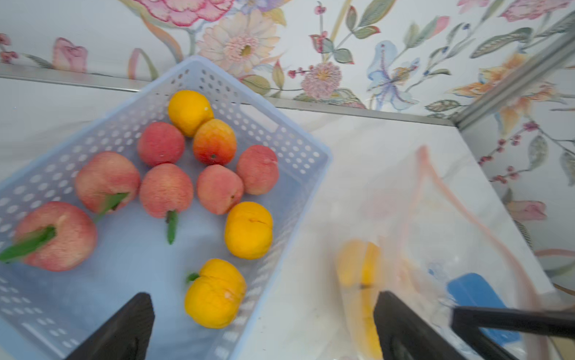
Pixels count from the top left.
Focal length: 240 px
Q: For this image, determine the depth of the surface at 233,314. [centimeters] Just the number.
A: 25.0
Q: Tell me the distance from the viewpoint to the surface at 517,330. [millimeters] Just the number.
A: 162
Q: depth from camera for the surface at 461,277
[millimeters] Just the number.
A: 392
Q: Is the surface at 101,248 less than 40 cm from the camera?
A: Yes.
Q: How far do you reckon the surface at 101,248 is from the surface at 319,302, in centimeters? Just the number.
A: 27.9
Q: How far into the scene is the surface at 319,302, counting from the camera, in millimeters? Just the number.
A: 344
